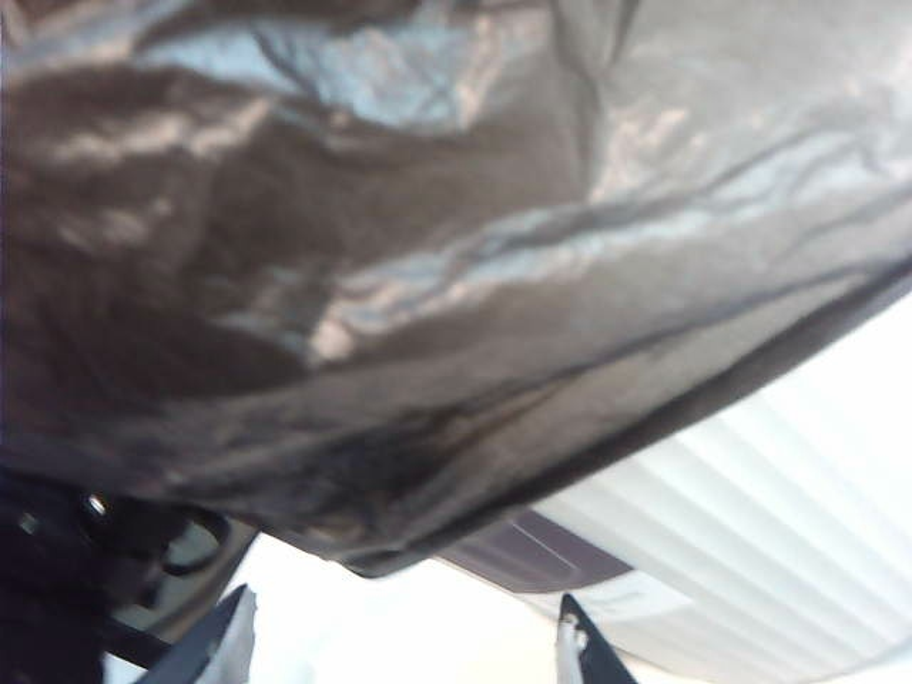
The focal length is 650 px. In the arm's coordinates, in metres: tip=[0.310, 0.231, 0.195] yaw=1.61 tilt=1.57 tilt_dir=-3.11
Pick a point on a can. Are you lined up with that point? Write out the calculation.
Can: at (770, 527)
Spot straight below the gripper: (403, 592)
Offset right in the image ≈ 0.027 m
Offset up in the image ≈ 0.047 m
Image right, in the arm's axes = (cos(yaw), sin(yaw)) = (cos(1.61), sin(1.61)) = (-0.039, 0.999)
Image up, in the arm's axes = (-sin(yaw), cos(yaw)) = (-0.999, -0.039)
Move = offset right * image right + offset up * image up = 0.027 * (-0.039, 0.999) + 0.047 * (-0.999, -0.039) = (-0.048, 0.025) m
New position = tip + move = (0.310, 0.231) + (-0.048, 0.025) = (0.262, 0.256) m
Distance to move = sqrt((-0.048)^2 + 0.025^2) = 0.054 m
Lined up (within 0.02 m)? 0.054 >= 0.02, so no
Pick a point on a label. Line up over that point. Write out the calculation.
Label: at (536, 549)
Spot straight below the gripper: (403, 592)
Offset right in the image ≈ -0.013 m (measured in the arm's xy plane; from this camera angle, the point appears right of the landing spot)
Offset up in the image ≈ 0.044 m
Image right, in the arm's axes = (cos(yaw), sin(yaw)) = (cos(1.61), sin(1.61)) = (-0.039, 0.999)
Image up, in the arm's axes = (-sin(yaw), cos(yaw)) = (-0.999, -0.039)
Move = offset right * image right + offset up * image up = -0.013 * (-0.039, 0.999) + 0.044 * (-0.999, -0.039) = (-0.043, -0.015) m
New position = tip + move = (0.310, 0.231) + (-0.043, -0.015) = (0.267, 0.216) m
Distance to move = sqrt((-0.043)^2 + (-0.015)^2) = 0.046 m
Lined up before moving (within 0.02 m)? 0.046 >= 0.02, so no
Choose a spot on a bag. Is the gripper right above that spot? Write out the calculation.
Bag: at (399, 257)
Spot straight below the gripper: (403, 592)
Offset right in the image ≈ 0.041 m
Offset up in the image ≈ 0.000 m
Image right, in the arm's axes = (cos(yaw), sin(yaw)) = (cos(1.61), sin(1.61)) = (-0.039, 0.999)
Image up, in the arm's axes = (-sin(yaw), cos(yaw)) = (-0.999, -0.039)
Move = offset right * image right + offset up * image up = 0.041 * (-0.039, 0.999) + 0.000 * (-0.999, -0.039) = (-0.002, 0.041) m
New position = tip + move = (0.310, 0.231) + (-0.002, 0.041) = (0.308, 0.272) m
Distance to move = sqrt((-0.002)^2 + 0.041^2) = 0.041 m
Lined up (within 0.02 m)? 0.041 >= 0.02, so no
